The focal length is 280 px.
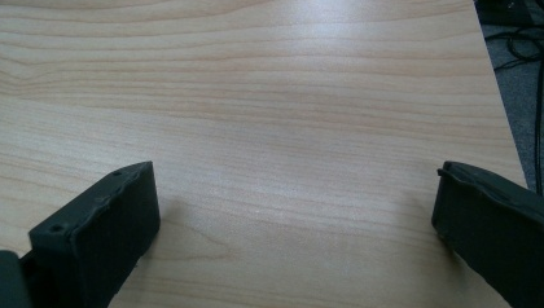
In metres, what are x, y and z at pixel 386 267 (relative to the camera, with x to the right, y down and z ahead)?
(0.036, 0.036, 0.089)

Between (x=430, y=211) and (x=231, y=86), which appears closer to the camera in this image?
(x=430, y=211)

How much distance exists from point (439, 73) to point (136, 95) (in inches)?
5.27

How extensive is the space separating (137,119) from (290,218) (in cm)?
7.4

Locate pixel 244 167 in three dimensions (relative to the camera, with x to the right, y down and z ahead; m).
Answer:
(-0.010, 0.005, 0.105)

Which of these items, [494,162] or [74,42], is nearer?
[494,162]

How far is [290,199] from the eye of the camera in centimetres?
9.9

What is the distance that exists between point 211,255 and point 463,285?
7.6cm

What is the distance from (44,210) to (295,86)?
0.347ft

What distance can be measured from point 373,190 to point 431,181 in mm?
22

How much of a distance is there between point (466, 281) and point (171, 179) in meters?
0.101

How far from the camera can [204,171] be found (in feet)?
0.343

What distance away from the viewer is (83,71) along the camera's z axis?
12.7 centimetres

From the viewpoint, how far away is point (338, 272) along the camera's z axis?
0.089m

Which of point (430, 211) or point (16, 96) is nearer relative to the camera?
point (430, 211)

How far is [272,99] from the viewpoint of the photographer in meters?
0.119

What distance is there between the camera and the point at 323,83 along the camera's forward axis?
0.404 ft

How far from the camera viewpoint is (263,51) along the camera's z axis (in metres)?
0.132

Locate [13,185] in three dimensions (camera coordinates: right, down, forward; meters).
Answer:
(-0.095, 0.012, 0.102)

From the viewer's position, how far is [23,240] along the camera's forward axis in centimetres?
9.3

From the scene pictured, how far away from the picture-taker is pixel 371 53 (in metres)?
0.131
